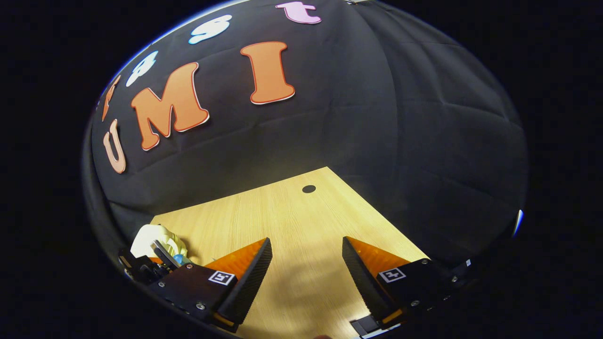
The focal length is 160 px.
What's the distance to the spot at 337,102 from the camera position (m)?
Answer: 0.515
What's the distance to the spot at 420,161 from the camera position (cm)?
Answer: 49.1
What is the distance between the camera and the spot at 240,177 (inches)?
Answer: 23.0
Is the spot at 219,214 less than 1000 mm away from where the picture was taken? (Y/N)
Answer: Y
